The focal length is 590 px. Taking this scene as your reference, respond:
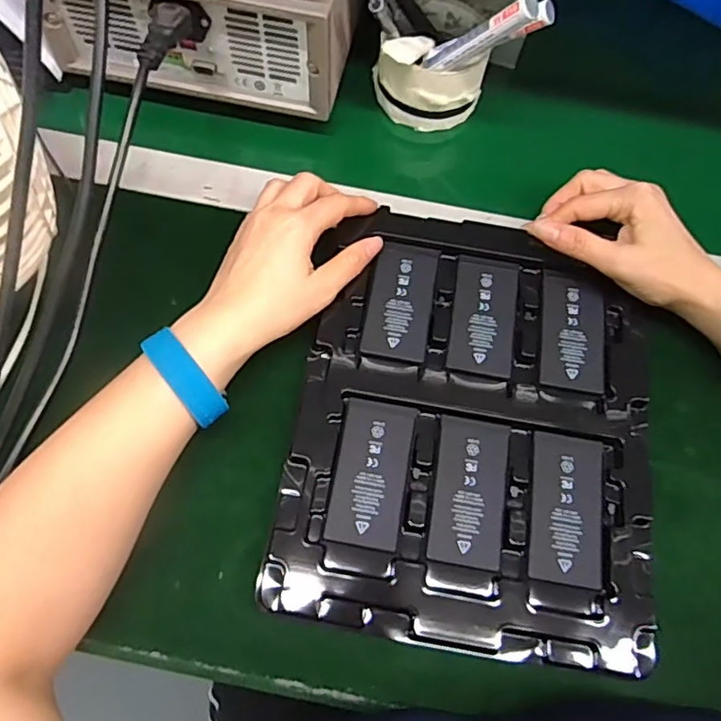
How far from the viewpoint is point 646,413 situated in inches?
14.93

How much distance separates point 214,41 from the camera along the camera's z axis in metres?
0.409

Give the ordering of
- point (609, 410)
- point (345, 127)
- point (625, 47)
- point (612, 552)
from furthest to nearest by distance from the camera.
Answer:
point (625, 47), point (345, 127), point (609, 410), point (612, 552)

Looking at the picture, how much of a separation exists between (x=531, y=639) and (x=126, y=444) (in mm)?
243

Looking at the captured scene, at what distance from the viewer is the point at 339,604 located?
0.330 m

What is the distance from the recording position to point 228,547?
0.341m

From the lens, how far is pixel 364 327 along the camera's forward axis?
39.0 centimetres

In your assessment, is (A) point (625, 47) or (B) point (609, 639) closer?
(B) point (609, 639)

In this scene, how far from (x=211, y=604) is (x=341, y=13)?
1.300 feet

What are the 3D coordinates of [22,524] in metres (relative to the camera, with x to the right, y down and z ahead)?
(-0.164, 0.080, 0.285)

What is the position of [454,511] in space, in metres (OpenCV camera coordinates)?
(0.056, 0.090, 0.348)

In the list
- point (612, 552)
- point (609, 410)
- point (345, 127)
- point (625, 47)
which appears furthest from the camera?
point (625, 47)

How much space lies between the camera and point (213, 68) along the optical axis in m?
0.429

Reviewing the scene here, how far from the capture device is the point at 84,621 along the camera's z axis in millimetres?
306

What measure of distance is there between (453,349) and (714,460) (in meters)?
0.186

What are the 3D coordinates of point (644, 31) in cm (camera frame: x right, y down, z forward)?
(27.1, -31.4, 56.0)

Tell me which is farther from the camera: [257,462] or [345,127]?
[345,127]

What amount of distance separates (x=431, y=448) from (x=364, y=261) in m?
0.130

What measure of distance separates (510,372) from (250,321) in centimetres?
16.9

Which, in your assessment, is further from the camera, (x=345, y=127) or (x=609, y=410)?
(x=345, y=127)

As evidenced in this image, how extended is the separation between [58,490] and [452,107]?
37.7cm

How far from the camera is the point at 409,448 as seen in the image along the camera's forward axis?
360 mm

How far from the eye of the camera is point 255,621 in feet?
1.079
